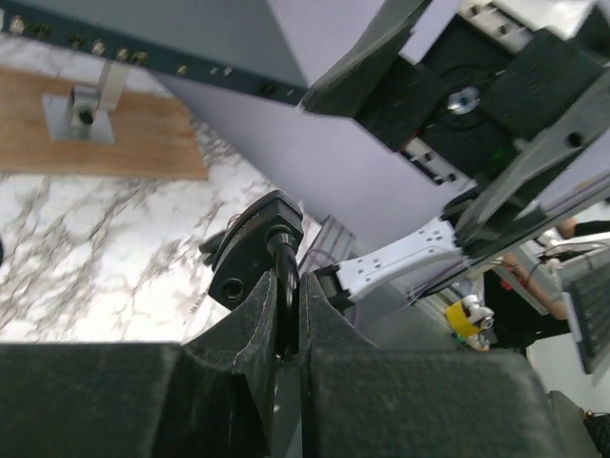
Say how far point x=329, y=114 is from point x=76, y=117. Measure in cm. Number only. 59.6
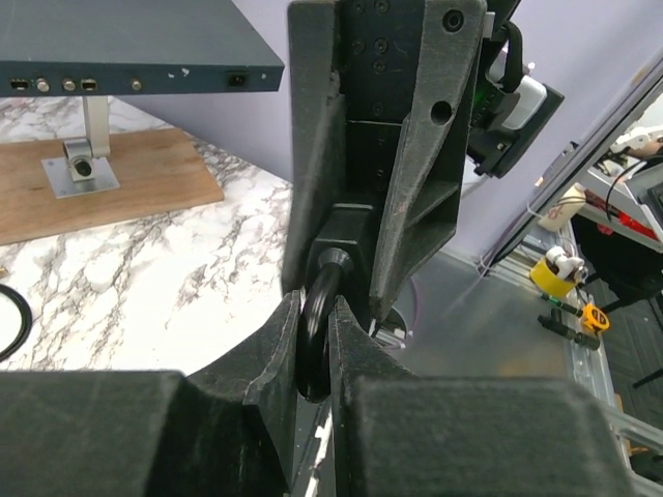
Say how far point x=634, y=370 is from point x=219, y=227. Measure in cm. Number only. 231.4
